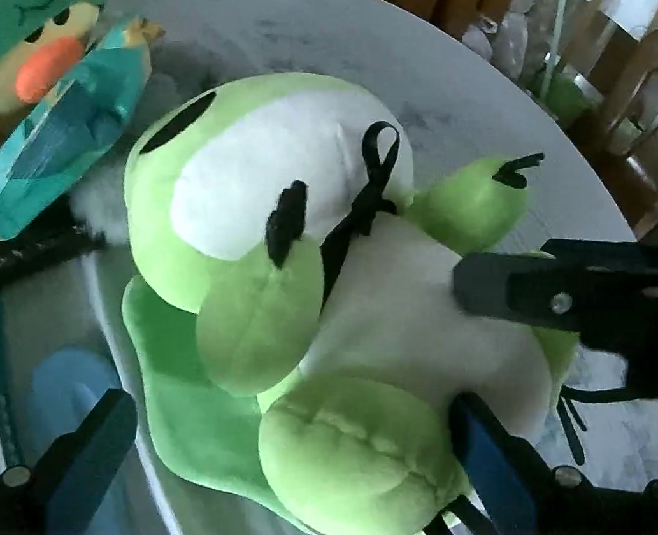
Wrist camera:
Question: How much farther off is the round white table seen at (499, 107) than the light green frog plush seen at (288, 299)? Reply in plain English.
Answer: Something like 11.3 in.

Question: Say the depth of the point at (18, 304). Reply in plain English.
Answer: The depth is 6.7 in.

Question: what depth is the point at (330, 321) at
Reply in plain English.
Answer: 4.9 in or so.

